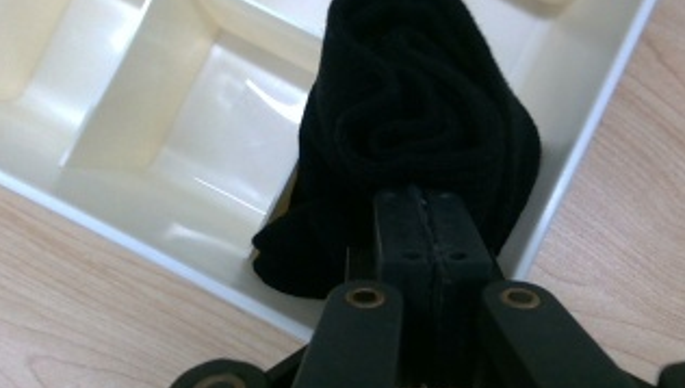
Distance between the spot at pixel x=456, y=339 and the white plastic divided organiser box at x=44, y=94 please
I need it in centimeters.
Approximately 18.0 cm.
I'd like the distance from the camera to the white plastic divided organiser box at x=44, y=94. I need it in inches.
7.3 in or so.
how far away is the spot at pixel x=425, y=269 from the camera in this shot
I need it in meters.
Approximately 0.077 m.
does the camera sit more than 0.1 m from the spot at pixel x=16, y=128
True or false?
true
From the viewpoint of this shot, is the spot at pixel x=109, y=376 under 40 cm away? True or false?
true
